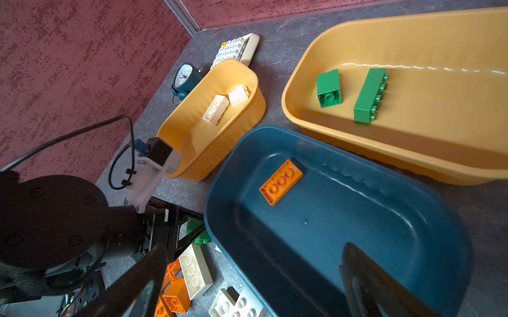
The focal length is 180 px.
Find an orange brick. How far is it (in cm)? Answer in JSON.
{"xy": [288, 174], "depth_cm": 26.8}
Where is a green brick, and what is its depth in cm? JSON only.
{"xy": [374, 87], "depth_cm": 23.1}
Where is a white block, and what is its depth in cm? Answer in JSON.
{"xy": [194, 269], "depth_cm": 27.2}
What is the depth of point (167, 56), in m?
0.710
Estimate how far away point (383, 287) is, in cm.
6.5
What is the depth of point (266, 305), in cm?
16.7
